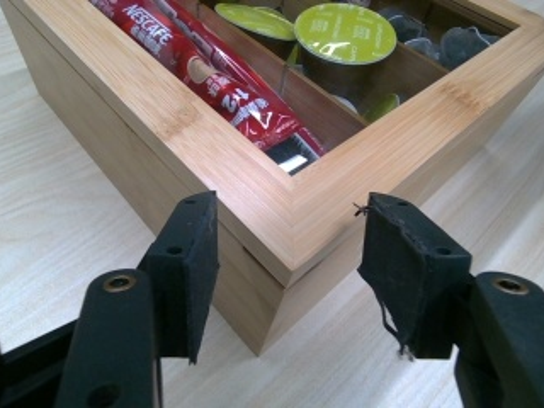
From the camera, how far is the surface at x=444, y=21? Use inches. 9.3 in
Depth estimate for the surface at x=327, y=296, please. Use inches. 7.4 in
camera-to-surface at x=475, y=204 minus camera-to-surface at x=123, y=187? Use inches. 1.7 in
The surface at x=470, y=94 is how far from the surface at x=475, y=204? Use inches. 4.2 in
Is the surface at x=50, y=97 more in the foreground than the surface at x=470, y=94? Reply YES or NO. NO
